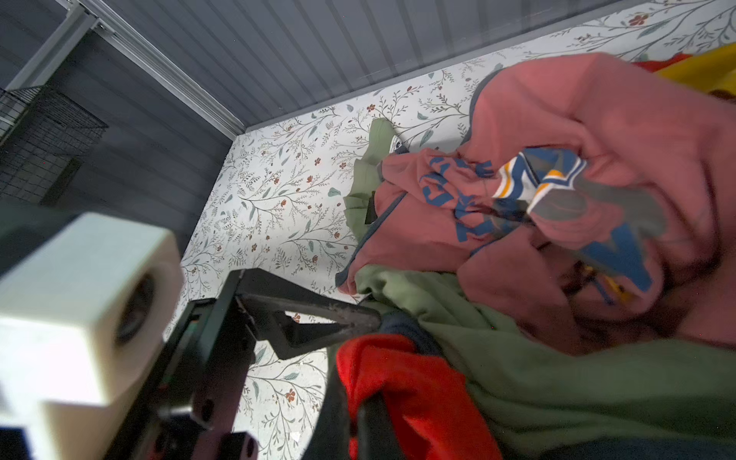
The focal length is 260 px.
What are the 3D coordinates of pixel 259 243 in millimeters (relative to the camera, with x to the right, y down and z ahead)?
(-198, 37, 531)

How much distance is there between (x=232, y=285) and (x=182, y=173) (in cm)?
72.3

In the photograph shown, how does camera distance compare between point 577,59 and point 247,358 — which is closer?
point 247,358

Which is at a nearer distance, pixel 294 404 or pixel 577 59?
pixel 577 59

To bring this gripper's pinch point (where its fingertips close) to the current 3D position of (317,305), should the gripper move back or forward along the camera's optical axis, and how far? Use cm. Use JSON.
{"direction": "forward", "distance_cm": 4.6}

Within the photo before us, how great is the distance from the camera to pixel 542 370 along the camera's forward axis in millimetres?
110

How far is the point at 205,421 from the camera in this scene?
106 millimetres

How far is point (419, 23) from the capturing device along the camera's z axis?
17.27 inches

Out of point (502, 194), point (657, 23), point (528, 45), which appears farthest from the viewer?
point (528, 45)

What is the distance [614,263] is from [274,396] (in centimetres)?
40.8

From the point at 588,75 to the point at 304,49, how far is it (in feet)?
1.689

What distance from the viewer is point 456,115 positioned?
39.7cm

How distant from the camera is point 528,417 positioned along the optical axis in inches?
4.21

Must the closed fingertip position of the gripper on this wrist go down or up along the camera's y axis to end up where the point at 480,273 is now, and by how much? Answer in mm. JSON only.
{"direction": "up", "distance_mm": 22}

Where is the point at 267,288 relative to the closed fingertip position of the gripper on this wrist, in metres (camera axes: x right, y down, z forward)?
(-0.047, -0.017, 0.048)

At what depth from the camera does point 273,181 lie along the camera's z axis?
1.944 feet

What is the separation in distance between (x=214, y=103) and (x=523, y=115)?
0.818 meters

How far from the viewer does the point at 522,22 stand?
40.1 centimetres

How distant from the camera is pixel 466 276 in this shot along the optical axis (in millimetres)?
163

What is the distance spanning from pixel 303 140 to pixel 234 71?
0.822ft

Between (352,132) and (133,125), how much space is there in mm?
545

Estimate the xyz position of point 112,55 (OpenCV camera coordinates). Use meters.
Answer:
(-0.559, -0.363, 0.592)

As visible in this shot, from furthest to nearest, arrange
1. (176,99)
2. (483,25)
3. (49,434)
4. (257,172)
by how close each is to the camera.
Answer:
(176,99) > (257,172) > (483,25) > (49,434)

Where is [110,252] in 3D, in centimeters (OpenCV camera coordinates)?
(-5.9, 0.6, 6.2)

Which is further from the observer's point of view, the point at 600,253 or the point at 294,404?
the point at 294,404

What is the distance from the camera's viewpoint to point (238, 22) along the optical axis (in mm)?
519

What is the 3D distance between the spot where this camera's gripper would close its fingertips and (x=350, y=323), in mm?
55
